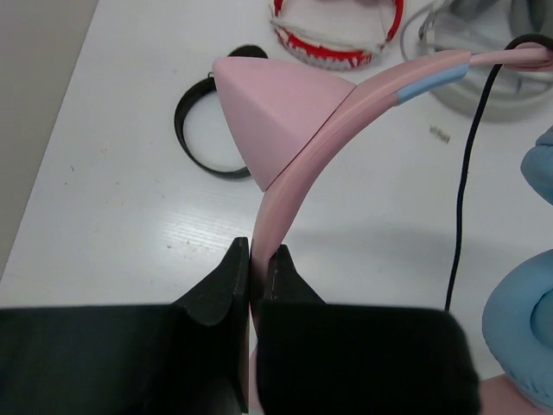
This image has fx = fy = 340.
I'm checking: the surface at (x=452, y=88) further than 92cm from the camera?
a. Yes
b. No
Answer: b.
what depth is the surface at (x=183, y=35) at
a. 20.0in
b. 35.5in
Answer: a.
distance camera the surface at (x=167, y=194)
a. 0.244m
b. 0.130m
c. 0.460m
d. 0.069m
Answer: c.
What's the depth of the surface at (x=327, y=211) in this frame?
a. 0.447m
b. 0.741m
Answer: a.
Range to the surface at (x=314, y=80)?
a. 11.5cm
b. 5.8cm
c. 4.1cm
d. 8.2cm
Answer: a.
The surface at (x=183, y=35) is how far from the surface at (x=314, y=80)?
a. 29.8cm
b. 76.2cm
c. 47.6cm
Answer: c.
